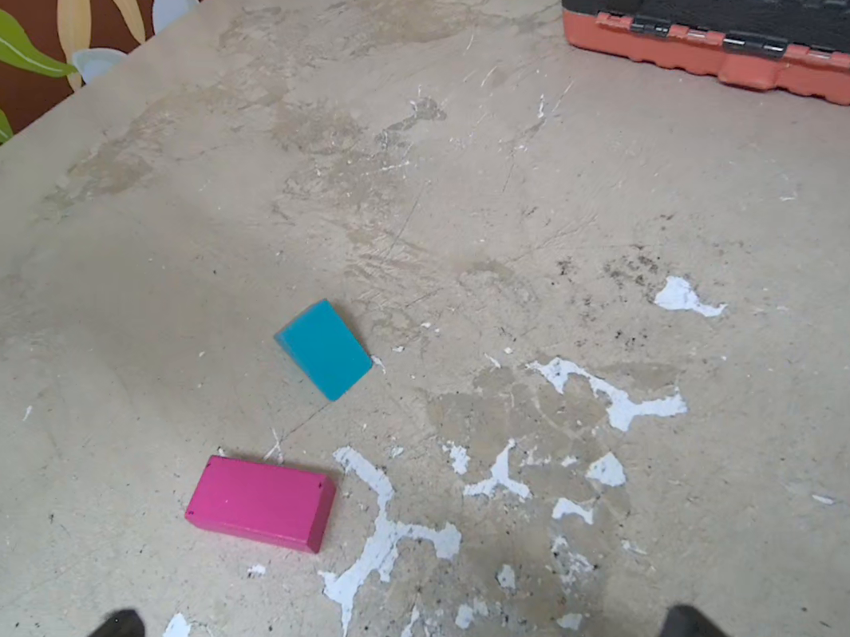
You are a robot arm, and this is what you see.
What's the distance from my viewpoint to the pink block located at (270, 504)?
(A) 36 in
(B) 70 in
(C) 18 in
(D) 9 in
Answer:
(D) 9 in
